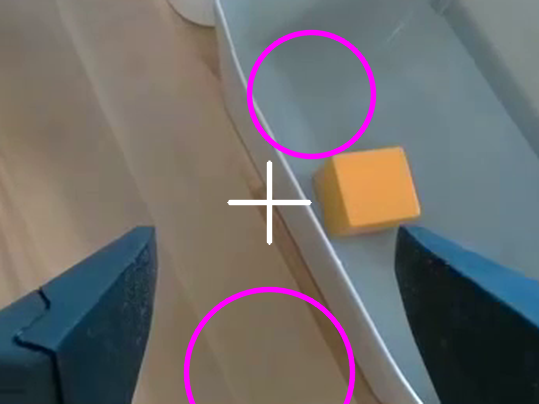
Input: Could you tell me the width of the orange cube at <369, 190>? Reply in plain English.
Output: The orange cube at <369, 190>: about 39 mm.
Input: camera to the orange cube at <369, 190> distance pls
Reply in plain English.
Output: Estimated at 202 mm.
